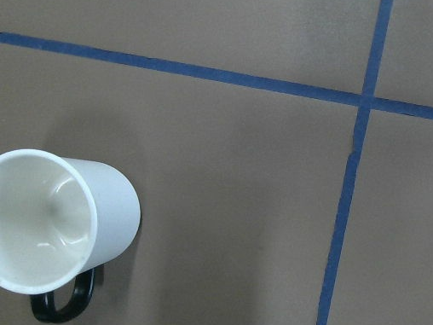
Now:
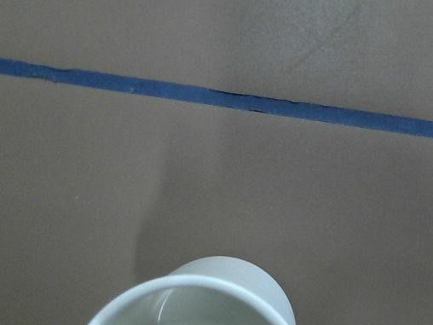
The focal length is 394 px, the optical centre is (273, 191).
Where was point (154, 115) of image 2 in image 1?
[55, 65]
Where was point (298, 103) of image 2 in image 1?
[151, 59]
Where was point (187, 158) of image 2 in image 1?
[76, 95]
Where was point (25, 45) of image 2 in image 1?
out of view
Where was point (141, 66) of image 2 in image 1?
[46, 31]
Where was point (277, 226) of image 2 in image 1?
[134, 144]
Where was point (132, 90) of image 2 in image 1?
[41, 48]
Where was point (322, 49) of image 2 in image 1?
[169, 21]
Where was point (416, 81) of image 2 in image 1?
[232, 45]
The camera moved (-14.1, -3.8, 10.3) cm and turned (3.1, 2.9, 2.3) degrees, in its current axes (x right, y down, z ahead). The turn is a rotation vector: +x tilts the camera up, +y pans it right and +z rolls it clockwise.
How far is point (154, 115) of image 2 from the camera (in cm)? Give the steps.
In image 1: (55, 65)
Lens distortion: small
Without the rotation = (55, 65) rotated by (-3.1, -2.9, -2.3) degrees = (27, 94)
Shift in x = 27 − 154 = -127 px
Pixels from centre = 27 − 273 = -246 px
Depth = (focal length × move right − pixels from centre × move ahead) ÷ shift = (394 × (-14.1) − (-246) × 10.3) ÷ (-127) = (-5555.4 − (-2533.8)) ÷ (-127) = -3021.6 ÷ (-127) = 23.8 cm
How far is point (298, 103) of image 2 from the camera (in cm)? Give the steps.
In image 1: (151, 59)
Lens distortion: small
Without the rotation = (151, 59) rotated by (-3.1, -2.9, -2.3) degrees = (126, 86)
Shift in x = 126 − 298 = -172 px
Pixels from centre = 126 − 273 = -147 px
Depth = (focal length × move right − pixels from centre × move ahead) ÷ shift = (394 × (-14.1) − (-147) × 10.3) ÷ (-172) = (-5555.4 − (-1514.1)) ÷ (-172) = -4041.3 ÷ (-172) = 23.5 cm
